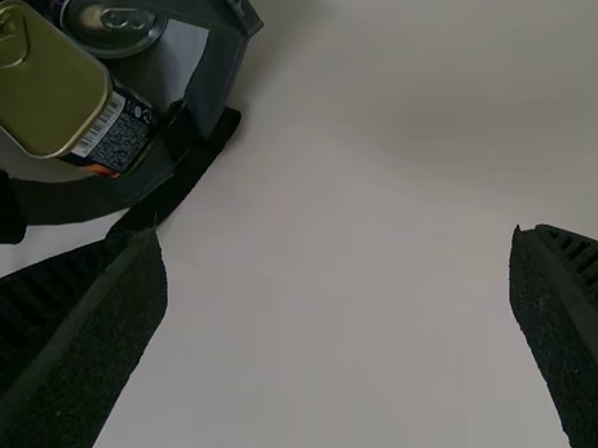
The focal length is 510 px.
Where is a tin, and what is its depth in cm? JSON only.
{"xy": [36, 79], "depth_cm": 25.4}
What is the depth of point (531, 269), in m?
0.104
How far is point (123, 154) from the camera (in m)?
0.271
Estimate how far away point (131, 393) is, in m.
0.260
